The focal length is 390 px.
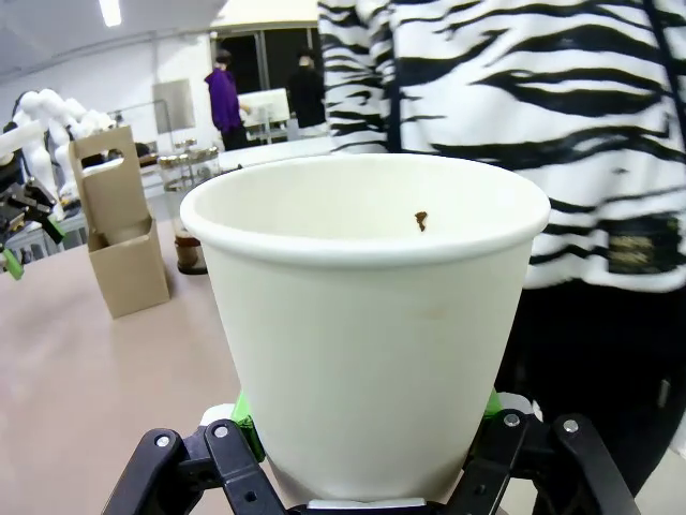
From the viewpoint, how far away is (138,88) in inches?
195.99

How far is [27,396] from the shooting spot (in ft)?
0.951

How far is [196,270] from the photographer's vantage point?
0.523m

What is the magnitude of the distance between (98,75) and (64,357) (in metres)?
6.187

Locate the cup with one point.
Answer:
(364, 321)

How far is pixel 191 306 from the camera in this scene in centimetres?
44.5

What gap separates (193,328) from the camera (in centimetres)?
39.6

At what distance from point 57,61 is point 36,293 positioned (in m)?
6.097

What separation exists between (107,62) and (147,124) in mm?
1250

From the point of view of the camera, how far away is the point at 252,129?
4531mm

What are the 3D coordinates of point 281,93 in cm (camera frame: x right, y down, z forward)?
(-80.7, -223.6, 470.9)

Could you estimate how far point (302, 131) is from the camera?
4.266 m

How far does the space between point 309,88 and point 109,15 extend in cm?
269.7

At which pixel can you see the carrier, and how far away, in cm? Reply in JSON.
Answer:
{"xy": [118, 251], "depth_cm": 40.7}

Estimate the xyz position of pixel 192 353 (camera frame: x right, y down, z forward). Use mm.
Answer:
(-148, 86, 356)

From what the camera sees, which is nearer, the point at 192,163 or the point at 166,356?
the point at 166,356

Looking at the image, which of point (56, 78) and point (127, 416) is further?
point (56, 78)

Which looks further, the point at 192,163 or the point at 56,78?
the point at 56,78

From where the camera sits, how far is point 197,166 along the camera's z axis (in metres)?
0.448
